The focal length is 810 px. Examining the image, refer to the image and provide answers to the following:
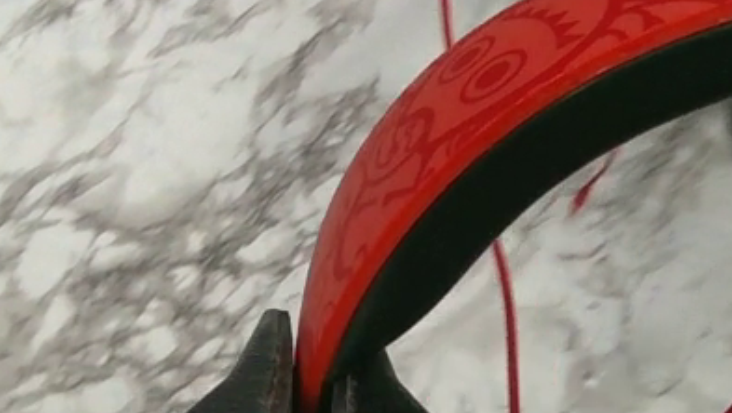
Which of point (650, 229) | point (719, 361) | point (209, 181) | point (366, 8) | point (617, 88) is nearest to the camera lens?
point (617, 88)

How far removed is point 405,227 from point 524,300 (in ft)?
1.324

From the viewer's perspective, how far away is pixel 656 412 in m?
0.460

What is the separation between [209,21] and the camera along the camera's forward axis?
58.4 cm

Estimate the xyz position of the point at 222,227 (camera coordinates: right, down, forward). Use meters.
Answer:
(-0.093, 0.014, 0.525)

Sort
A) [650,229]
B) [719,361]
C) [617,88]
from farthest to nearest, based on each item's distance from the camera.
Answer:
[650,229]
[719,361]
[617,88]

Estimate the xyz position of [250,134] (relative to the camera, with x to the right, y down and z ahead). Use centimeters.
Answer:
(-7.8, -4.8, 54.8)

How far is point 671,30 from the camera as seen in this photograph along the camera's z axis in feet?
0.306

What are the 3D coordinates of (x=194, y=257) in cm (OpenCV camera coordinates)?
(-11.1, 3.3, 52.0)

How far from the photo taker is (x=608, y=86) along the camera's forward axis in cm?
9.5

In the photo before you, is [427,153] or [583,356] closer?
[427,153]

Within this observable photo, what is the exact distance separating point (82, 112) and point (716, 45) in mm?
532

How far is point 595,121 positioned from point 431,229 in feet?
0.079

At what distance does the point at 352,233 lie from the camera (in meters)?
0.108

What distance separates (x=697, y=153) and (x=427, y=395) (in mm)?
231

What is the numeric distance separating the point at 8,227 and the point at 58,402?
0.417 feet

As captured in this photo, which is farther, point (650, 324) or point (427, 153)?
point (650, 324)

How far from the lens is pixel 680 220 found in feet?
1.638

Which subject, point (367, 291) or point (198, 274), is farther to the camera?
point (198, 274)

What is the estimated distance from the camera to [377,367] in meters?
0.109

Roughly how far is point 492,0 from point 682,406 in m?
0.296

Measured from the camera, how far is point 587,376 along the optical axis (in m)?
0.471

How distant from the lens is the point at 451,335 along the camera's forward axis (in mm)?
486
